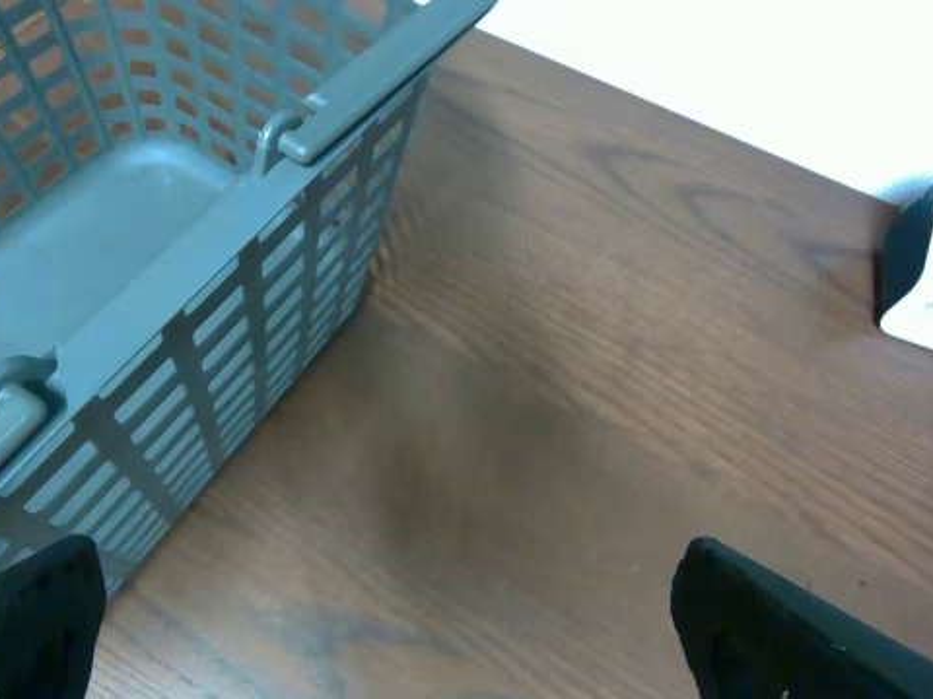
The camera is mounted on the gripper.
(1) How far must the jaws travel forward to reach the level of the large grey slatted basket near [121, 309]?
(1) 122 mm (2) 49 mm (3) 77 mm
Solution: 3
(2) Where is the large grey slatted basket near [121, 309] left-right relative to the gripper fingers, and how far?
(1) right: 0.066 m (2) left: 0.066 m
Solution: 2
